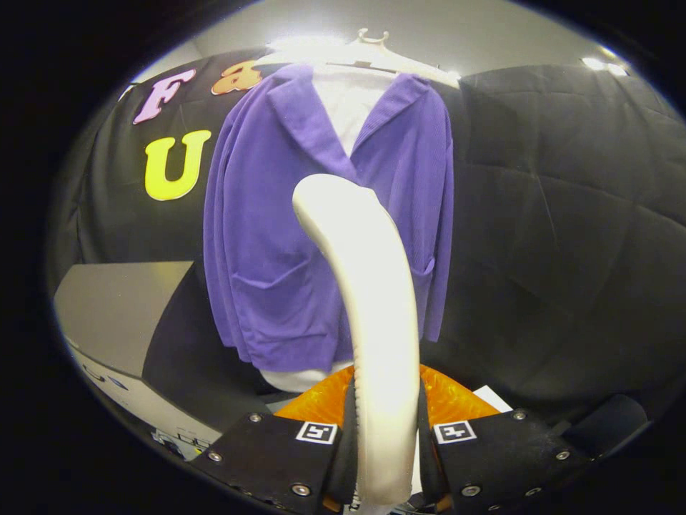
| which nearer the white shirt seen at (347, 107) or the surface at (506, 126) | The white shirt seen at (347, 107) |
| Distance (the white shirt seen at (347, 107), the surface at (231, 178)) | 0.207 m |
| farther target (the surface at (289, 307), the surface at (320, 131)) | The surface at (289, 307) |
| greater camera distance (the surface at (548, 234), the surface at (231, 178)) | The surface at (548, 234) |
